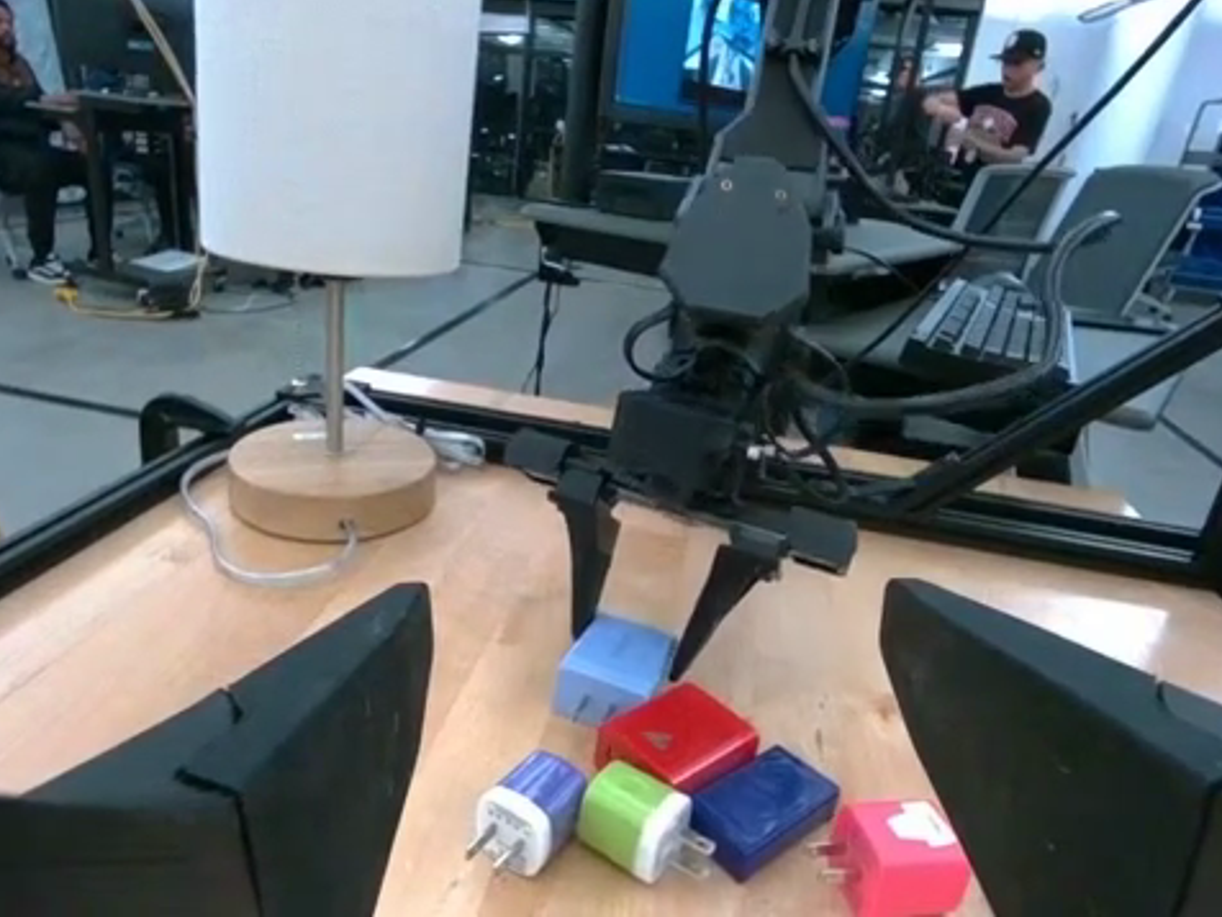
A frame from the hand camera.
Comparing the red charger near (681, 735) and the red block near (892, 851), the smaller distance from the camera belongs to the red block.
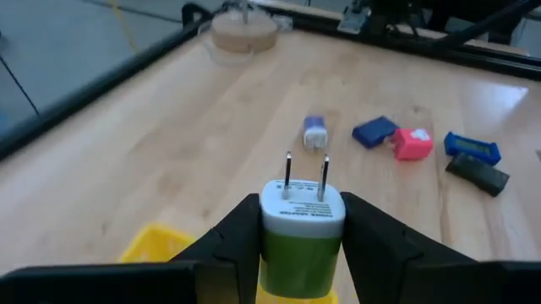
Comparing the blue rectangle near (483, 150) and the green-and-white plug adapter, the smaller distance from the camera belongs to the green-and-white plug adapter.
